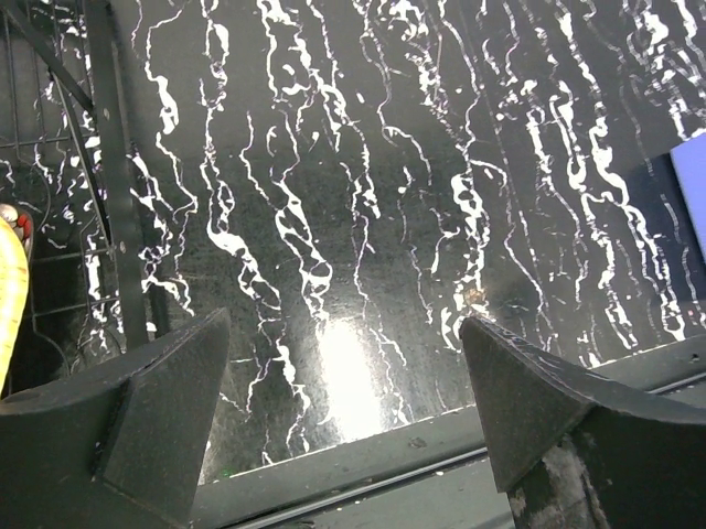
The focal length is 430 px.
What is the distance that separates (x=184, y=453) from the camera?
4.26 inches

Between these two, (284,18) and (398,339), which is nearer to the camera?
(398,339)

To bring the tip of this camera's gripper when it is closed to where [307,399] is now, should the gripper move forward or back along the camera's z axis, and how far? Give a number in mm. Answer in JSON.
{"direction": "forward", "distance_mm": 185}

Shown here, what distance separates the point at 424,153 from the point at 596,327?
0.757 feet

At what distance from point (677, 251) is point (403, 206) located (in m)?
0.301

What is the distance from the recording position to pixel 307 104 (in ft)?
1.258

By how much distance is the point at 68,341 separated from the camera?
303mm

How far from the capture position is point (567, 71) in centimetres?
45.8

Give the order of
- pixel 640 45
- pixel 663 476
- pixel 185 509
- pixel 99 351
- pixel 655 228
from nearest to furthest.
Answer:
pixel 663 476 < pixel 185 509 < pixel 99 351 < pixel 655 228 < pixel 640 45

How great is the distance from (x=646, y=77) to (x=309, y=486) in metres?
0.553

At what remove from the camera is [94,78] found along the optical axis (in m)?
0.279

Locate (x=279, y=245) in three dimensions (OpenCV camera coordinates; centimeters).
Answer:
(-6.1, -1.9, 35.3)

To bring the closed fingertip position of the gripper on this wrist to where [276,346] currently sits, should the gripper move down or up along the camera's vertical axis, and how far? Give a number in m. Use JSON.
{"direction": "down", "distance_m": 0.042}

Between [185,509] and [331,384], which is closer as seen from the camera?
[185,509]

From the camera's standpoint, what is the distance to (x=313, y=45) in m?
0.397

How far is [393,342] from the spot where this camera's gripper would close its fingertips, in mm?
215

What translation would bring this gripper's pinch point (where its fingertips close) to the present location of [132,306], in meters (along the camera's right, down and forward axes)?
(-0.140, 0.005, 0.124)

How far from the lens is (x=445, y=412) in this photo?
35.6 cm

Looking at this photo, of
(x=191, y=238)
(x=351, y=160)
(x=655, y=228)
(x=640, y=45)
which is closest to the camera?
(x=191, y=238)

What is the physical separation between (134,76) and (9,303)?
20.9 centimetres

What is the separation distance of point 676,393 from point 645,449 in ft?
1.464

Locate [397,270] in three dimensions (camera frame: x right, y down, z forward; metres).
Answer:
(0.037, 0.002, 0.371)

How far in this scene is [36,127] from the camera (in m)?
0.329

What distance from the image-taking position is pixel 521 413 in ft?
0.336

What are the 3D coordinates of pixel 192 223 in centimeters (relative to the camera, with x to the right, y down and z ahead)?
(-12.9, -3.6, 34.1)
